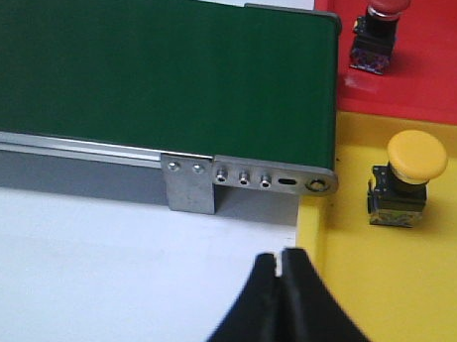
Operator: Tell me how wide the yellow button is.
(A) 54 millimeters
(B) 16 millimeters
(C) 36 millimeters
(D) 24 millimeters
Robot: (C) 36 millimeters
